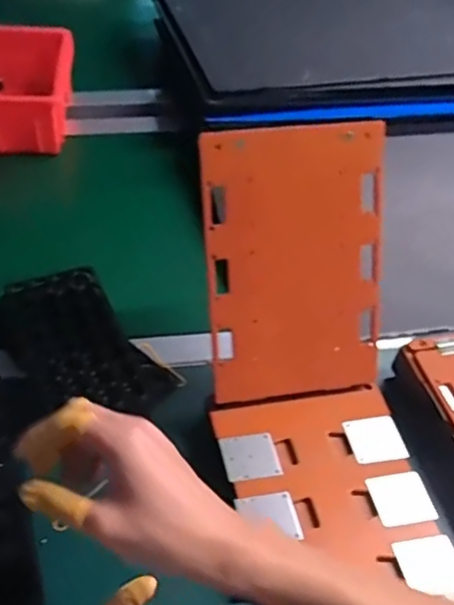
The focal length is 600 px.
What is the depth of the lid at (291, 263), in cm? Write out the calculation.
Edges: (291, 127), (291, 397)
Physical size ~ 24.4 cm
Apparent size = 397 - 127 = 270 px
Distance from the camera = focal length * physical size / apparent size = 600 * 24.4 / 270 = 54.2 cm
